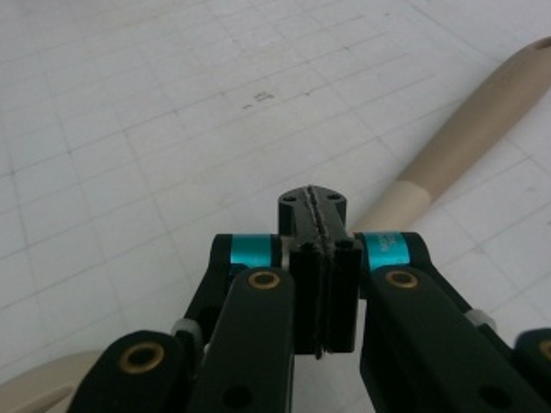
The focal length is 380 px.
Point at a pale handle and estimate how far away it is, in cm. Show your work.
Location: (515, 86)
Edges: (446, 122), (479, 155)
Size in pixels = √((479 − 446)² + (155 − 122)²) = 47 px
Physical size ≈ 1.9 cm
Depth = focal length × physical size / size in pixels = 380 × 1.9 / 47 = 15.4 cm
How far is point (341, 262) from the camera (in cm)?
7.2
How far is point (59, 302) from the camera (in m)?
0.12
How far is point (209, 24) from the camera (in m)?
0.21
